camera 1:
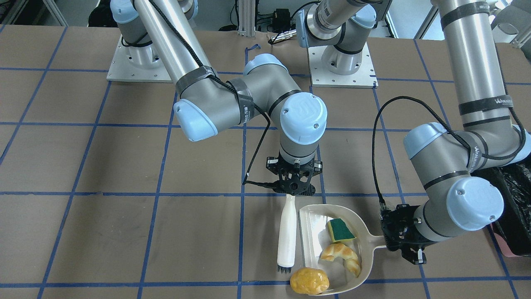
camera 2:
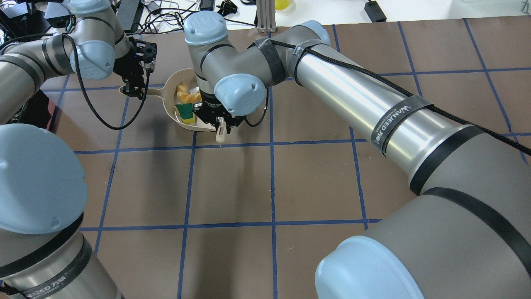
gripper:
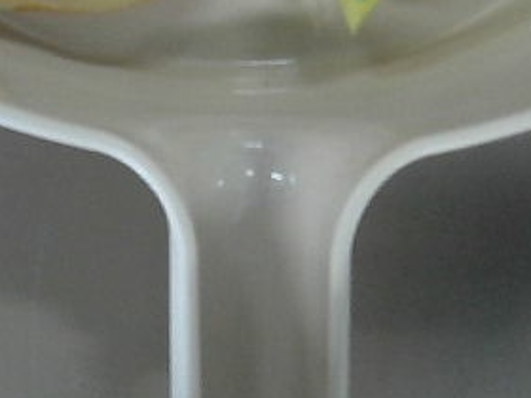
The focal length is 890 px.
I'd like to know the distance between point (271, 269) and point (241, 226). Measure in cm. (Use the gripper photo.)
Close to 1.0 cm.
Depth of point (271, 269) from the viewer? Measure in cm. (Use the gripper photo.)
Close to 16.0 cm.
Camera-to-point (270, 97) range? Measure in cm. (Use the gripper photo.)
Looks like 20.3 cm.
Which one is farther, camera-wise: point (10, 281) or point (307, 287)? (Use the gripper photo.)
Point (10, 281), I'd say.
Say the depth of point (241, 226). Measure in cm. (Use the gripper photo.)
Approximately 16.1 cm.
